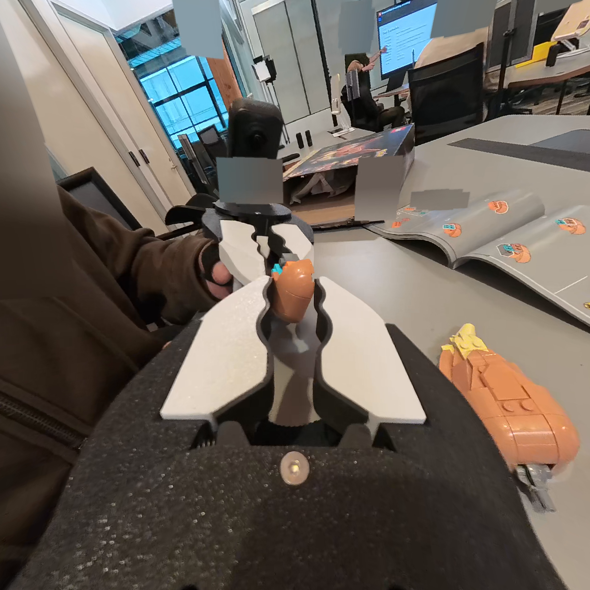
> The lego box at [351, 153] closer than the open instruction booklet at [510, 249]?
No.
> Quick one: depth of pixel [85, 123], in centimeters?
I'd estimate 230.1 cm.
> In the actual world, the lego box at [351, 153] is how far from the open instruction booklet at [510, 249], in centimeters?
Straight line: 40.1 cm.
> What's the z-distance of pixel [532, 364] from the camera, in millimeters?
Roughly 172 mm from the viewpoint.
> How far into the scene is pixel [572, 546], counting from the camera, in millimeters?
110 mm or so.
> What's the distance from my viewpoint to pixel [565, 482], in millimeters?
Roughly 125 mm from the viewpoint.
